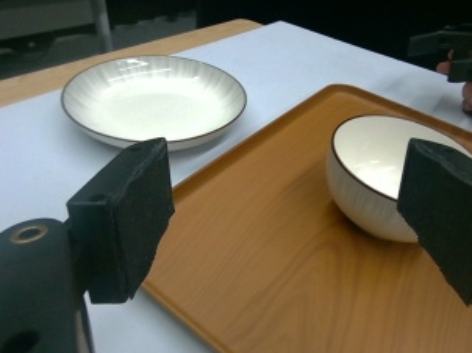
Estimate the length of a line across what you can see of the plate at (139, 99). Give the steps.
Actual size ≈ 17.6 cm
Opposite edges: (61, 103), (246, 103)
Apparent size = 246 − 61 = 185 px
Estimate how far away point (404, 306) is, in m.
0.226
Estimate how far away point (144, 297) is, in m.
0.210
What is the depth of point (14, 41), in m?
1.731
